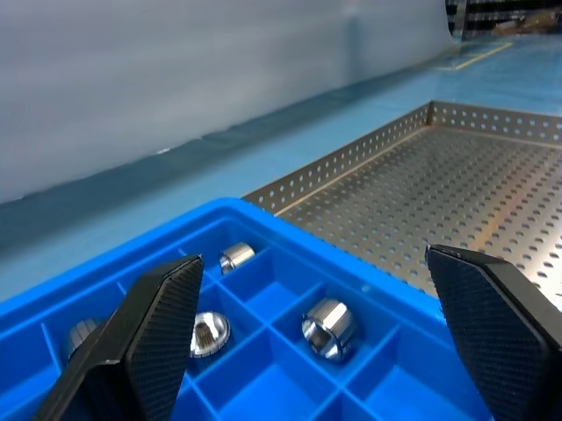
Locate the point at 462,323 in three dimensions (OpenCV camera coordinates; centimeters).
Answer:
(4.5, 2.7, 8.5)

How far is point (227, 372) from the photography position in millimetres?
188

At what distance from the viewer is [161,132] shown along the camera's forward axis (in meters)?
0.59

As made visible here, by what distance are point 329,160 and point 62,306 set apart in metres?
0.31

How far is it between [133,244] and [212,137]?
15.47 inches

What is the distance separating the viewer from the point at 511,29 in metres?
1.22

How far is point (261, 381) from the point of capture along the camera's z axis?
20.3 cm

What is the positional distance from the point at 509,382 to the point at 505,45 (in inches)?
49.23

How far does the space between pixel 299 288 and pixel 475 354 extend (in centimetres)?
17.9

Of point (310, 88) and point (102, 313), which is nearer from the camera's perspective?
point (102, 313)

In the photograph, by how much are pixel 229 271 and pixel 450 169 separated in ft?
1.01

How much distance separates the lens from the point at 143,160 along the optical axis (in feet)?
1.84

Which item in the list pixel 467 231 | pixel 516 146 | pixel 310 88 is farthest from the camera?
pixel 310 88

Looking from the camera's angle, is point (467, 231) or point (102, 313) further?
point (467, 231)

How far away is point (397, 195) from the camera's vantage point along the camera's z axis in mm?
383

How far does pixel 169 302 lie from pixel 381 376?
0.16 m

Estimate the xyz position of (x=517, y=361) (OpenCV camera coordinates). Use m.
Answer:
(0.045, 0.029, 0.066)

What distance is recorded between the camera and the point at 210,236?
0.949 ft

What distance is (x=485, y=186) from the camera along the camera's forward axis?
37.4cm

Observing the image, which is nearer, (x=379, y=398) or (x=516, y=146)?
(x=379, y=398)

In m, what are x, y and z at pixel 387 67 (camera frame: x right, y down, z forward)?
(0.275, -0.381, 0.892)

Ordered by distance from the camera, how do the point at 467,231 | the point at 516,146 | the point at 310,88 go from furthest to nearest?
the point at 310,88, the point at 516,146, the point at 467,231

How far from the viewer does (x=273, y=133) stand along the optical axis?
1.970 feet
